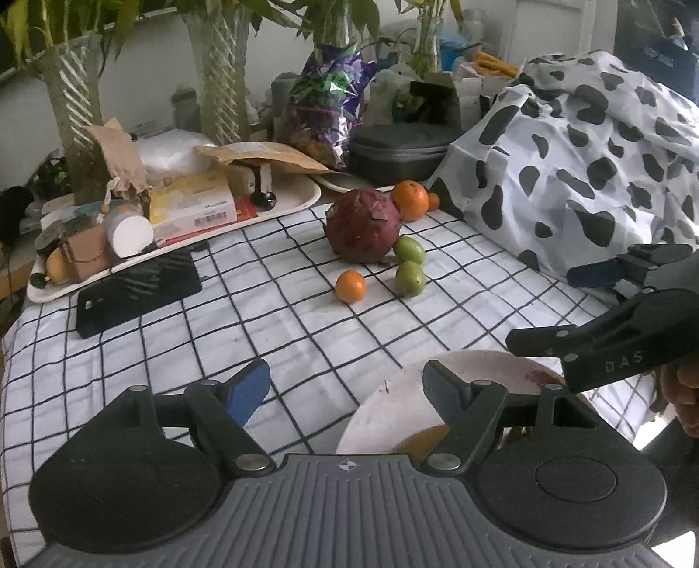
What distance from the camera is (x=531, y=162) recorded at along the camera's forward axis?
1.314 feet

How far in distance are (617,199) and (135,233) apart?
2.258ft

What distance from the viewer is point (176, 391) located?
21.9 centimetres

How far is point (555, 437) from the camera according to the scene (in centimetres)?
6.0

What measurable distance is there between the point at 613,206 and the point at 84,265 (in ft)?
2.347

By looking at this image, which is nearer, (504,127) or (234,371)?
(234,371)

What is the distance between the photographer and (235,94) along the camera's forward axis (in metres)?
0.411

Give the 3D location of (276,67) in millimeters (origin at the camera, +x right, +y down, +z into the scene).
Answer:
(-215, -689, 815)

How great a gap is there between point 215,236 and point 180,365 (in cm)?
18.5

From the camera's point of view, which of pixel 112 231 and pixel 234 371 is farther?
pixel 112 231

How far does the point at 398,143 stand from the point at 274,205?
7.66 inches

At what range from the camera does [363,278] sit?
0.989 ft

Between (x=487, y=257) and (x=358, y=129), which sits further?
(x=358, y=129)

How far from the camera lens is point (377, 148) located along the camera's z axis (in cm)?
43.2

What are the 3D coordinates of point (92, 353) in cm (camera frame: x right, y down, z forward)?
(-23.8, 5.9, 23.1)

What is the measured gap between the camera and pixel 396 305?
0.302 meters

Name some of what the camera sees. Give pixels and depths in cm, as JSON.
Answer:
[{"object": "white bowl", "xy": [393, 406], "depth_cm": 20.2}, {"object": "cow-print cloth", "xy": [581, 166], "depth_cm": 41.4}, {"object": "cluttered white tray", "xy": [302, 199], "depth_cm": 43.0}, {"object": "grey case", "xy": [400, 151], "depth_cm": 42.2}, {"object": "tiny orange", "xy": [434, 201], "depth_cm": 43.2}, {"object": "dark red dragon fruit", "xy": [361, 225], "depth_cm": 30.4}]

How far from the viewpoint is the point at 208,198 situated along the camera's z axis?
37.1cm
